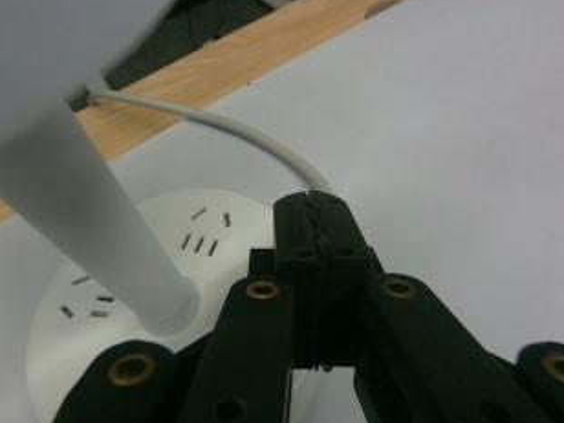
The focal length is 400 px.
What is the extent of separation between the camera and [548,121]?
0.218 meters

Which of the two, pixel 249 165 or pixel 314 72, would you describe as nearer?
pixel 249 165

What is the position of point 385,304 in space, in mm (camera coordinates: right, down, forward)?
(18, 16, 70)

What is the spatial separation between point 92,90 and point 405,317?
0.994 ft

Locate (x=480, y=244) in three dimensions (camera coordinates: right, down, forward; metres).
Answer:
(0.090, 0.015, 0.183)

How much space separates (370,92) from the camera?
24.8 centimetres

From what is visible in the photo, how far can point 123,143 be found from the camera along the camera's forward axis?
0.865ft

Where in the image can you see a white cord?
[248, 132]

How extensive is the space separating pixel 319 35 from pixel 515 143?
0.166 m

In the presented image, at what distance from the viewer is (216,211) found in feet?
0.572

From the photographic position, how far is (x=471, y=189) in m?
0.200

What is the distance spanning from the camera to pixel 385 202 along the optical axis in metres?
0.202

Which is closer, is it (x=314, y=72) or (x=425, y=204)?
(x=425, y=204)

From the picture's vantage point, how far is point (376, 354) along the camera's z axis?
0.074 m

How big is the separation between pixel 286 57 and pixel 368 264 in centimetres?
25.2

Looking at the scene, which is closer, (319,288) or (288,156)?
(319,288)

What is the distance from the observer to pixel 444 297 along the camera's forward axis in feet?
0.563

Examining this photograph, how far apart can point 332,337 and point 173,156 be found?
0.609 ft
